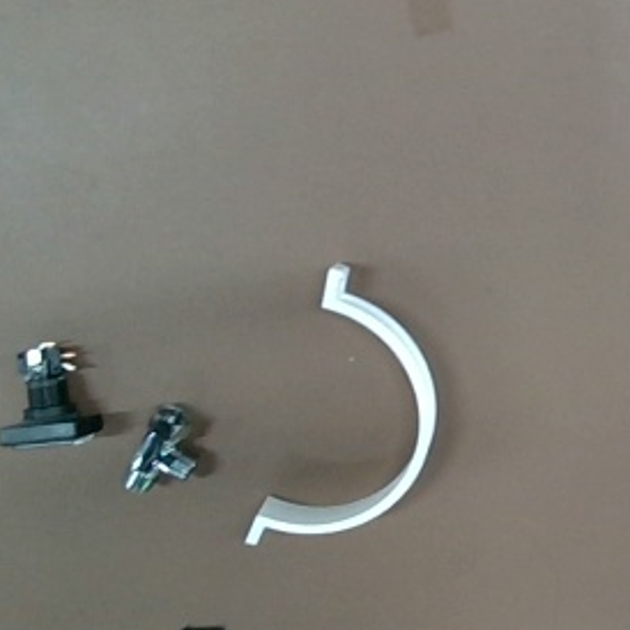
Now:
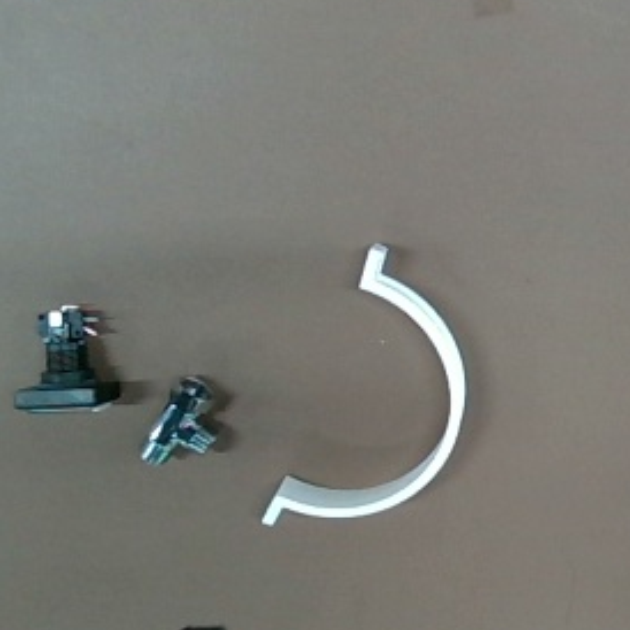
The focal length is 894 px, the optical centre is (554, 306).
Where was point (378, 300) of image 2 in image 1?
[342, 318]
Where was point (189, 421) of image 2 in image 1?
[169, 448]
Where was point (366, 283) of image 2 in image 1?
[329, 303]
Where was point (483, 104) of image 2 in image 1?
[431, 121]
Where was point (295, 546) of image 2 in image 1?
[278, 563]
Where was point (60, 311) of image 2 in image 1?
[39, 349]
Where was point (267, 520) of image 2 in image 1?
[251, 541]
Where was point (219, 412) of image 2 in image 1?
[198, 438]
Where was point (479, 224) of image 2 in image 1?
[436, 237]
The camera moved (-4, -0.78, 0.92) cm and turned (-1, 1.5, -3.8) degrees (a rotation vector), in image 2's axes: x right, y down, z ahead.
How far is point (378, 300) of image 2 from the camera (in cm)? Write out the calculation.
Same point in image 1: (342, 318)
Lens distortion: small
Without the rotation = (342, 318) rotated by (1, -1.5, 3.8) degrees = (317, 287)
Disparity in x = 317 − 378 = -61 px
Pixels from centre = 317 − 554 = -237 px
Depth = (focal length × move right − pixels from centre × move ahead) ÷ disparity = (894 × (-4) − (-237) × 0.92) ÷ (-61) = (-3576 − (-218.04)) ÷ (-61) = -3357.96 ÷ (-61) = 55.0 cm
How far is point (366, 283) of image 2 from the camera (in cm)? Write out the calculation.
Same point in image 1: (329, 303)
Lens distortion: small
Without the rotation = (329, 303) rotated by (1, -1.5, 3.8) degrees = (305, 272)
Disparity in x = 305 − 366 = -61 px
Pixels from centre = 305 − 554 = -249 px
Depth = (focal length × move right − pixels from centre × move ahead) ÷ disparity = (894 × (-4) − (-249) × 0.92) ÷ (-61) = (-3576 − (-229.08)) ÷ (-61) = -3346.92 ÷ (-61) = 54.9 cm
